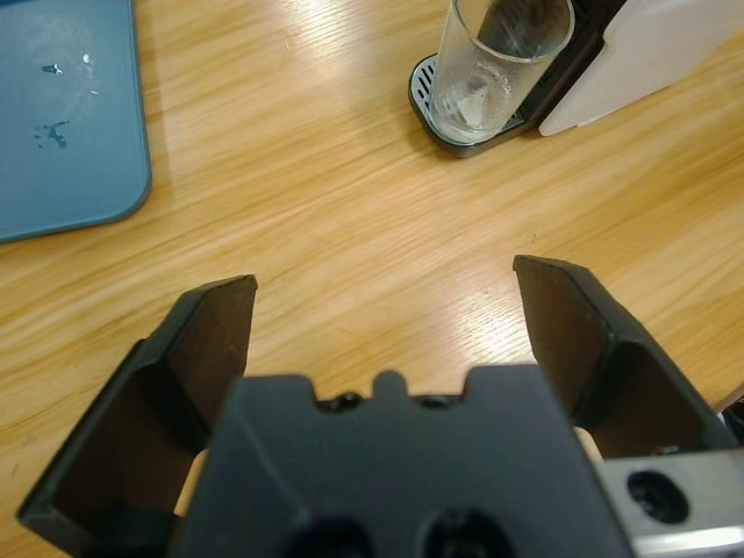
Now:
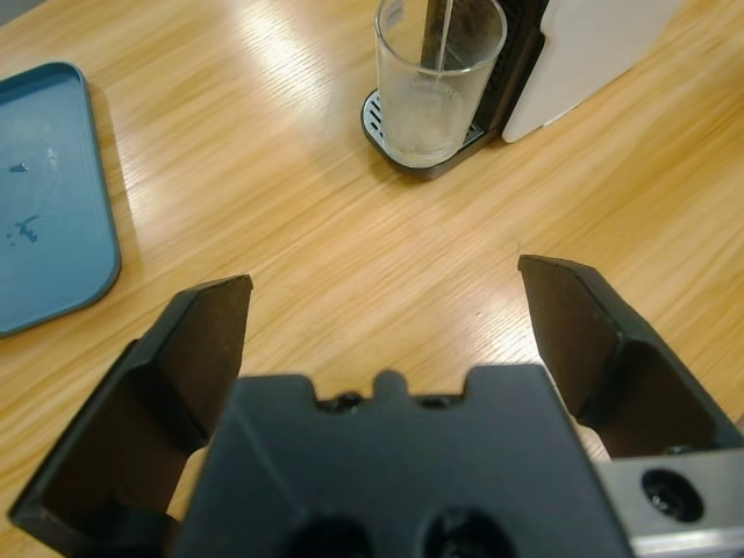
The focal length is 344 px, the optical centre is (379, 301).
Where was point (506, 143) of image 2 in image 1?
[540, 136]
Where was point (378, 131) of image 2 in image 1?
[424, 100]
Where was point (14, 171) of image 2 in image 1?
[46, 71]
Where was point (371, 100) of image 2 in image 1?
[422, 66]
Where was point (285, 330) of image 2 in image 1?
[305, 278]
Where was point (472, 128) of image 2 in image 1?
[514, 116]
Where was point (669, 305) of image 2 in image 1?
[654, 314]
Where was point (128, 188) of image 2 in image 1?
[165, 110]
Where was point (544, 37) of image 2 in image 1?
[604, 43]
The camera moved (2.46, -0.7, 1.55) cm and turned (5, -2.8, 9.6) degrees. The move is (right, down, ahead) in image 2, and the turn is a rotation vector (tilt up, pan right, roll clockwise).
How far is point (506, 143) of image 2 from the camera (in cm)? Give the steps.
Same point in image 1: (540, 136)
Lens distortion: small
With the camera's turn undone = (540, 136) rotated by (-5, 2.8, -9.6) degrees = (527, 143)
Shift in x = 527 - 506 = 21 px
Pixels from centre = 527 - 379 = 148 px
Depth = (focal length * move right - pixels from centre * move ahead) / shift = (344 * 2.46 - 148 * 1.55) / 21 = (846.24 - 229.4) / 21 = 616.84 / 21 = 29.4 cm
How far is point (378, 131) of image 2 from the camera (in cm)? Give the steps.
Same point in image 1: (424, 100)
Lens distortion: small
With the camera's turn undone = (424, 100) rotated by (-5, 2.8, -9.6) degrees = (408, 132)
Shift in x = 408 - 378 = 30 px
Pixels from centre = 408 - 379 = 29 px
Depth = (focal length * move right - pixels from centre * move ahead) / shift = (344 * 2.46 - 29 * 1.55) / 30 = (846.24 - 44.95) / 30 = 801.29 / 30 = 26.7 cm
